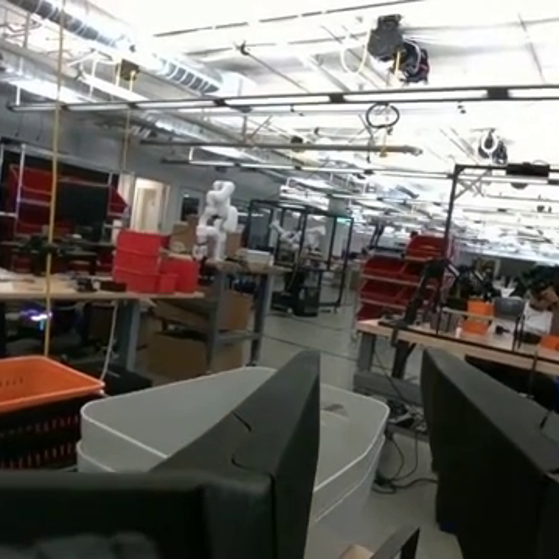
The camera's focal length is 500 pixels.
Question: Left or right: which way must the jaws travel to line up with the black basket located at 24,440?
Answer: left

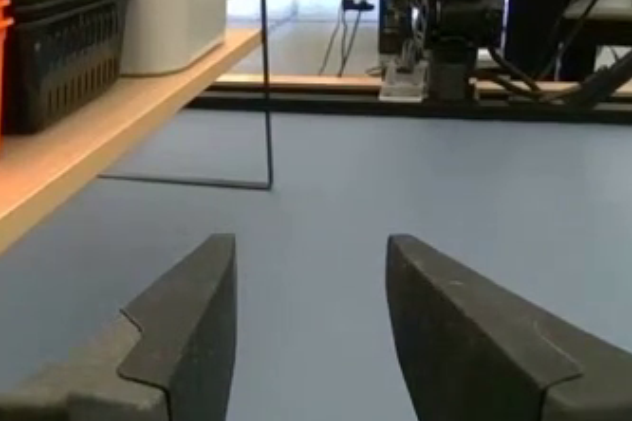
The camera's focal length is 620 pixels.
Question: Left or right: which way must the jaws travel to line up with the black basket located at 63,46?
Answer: left

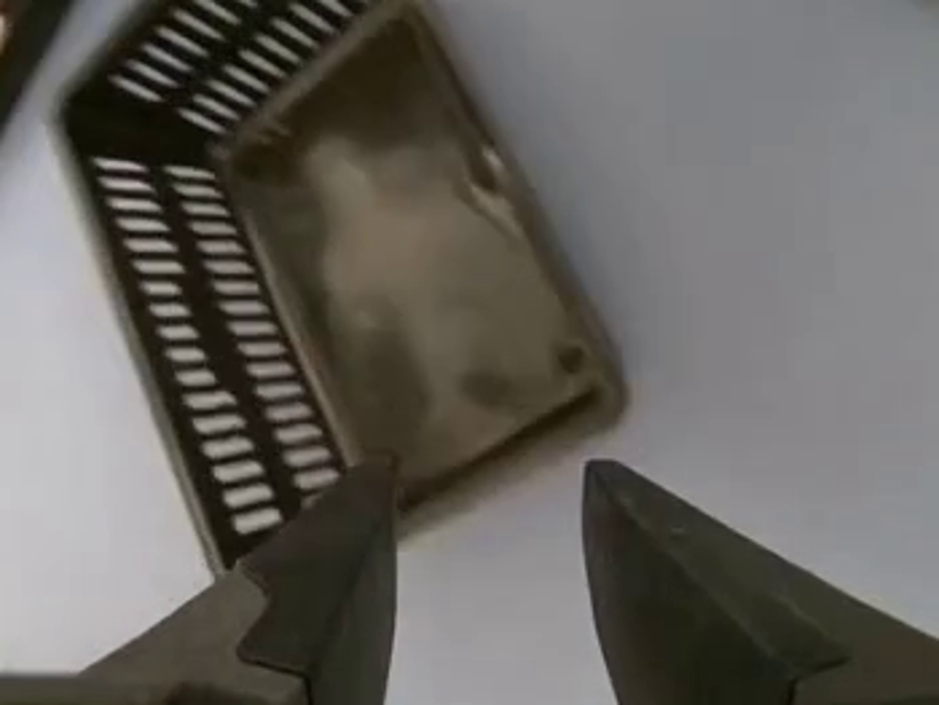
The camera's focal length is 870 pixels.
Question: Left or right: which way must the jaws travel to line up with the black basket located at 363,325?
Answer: left

